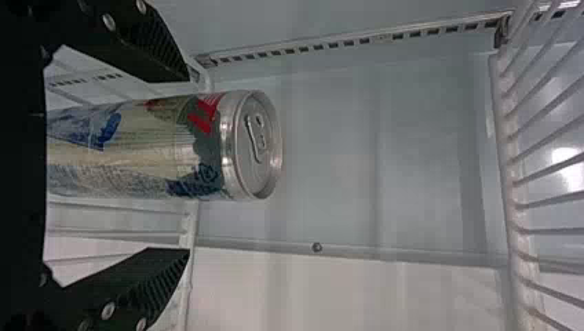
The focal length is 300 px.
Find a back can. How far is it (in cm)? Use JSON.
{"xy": [188, 146], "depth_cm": 12.5}
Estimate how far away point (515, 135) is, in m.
0.211
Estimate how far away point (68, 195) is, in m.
0.164
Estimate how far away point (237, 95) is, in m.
0.130
